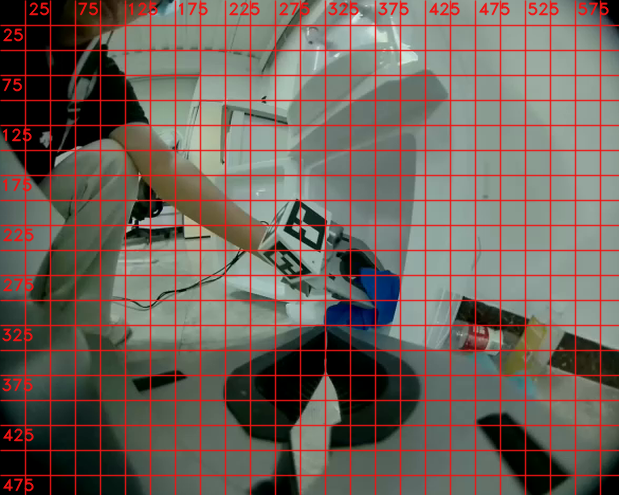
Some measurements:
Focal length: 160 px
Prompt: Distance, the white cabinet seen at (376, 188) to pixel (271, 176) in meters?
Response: 0.250

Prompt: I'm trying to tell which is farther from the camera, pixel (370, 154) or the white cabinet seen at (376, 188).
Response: white cabinet seen at (376, 188)

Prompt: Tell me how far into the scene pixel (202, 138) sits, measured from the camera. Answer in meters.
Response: 1.451

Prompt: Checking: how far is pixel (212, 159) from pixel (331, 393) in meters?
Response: 2.145

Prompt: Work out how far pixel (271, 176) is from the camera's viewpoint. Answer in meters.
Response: 0.370

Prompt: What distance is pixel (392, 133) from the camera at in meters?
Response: 0.141

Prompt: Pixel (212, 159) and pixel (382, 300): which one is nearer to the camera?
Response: pixel (382, 300)

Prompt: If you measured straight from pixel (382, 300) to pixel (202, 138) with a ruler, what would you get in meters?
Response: 2.250

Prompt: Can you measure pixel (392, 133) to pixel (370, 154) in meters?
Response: 0.060

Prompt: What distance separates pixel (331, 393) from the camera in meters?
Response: 0.198

